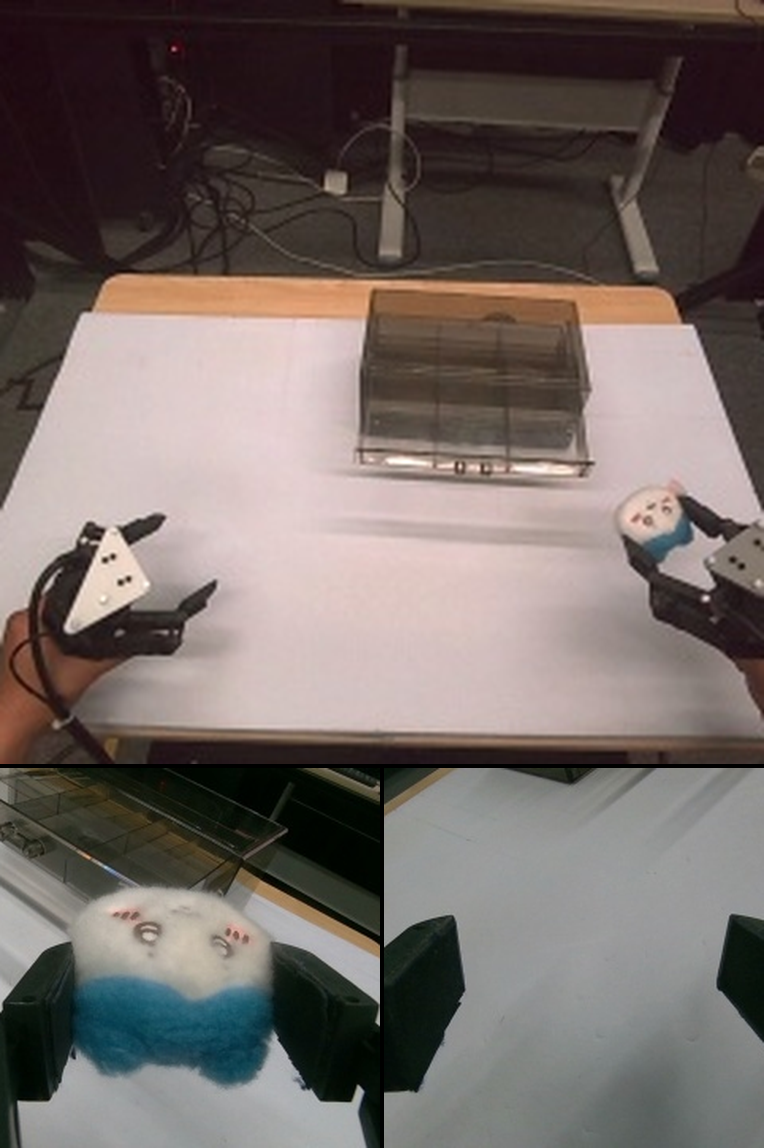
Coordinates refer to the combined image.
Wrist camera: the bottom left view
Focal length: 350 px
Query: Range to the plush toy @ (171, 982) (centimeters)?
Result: approximately 7.4 cm
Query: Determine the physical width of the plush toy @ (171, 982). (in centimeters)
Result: approximately 4.8 cm
